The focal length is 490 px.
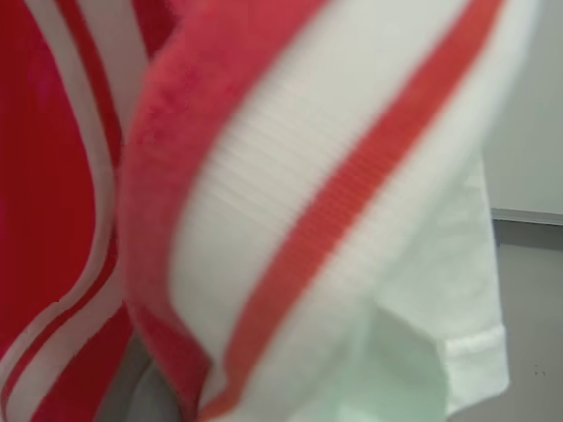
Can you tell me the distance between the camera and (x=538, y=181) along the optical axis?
781 mm

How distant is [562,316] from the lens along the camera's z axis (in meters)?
0.731

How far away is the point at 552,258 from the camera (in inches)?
32.77

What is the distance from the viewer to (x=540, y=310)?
742 mm

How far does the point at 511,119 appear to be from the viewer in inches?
29.16
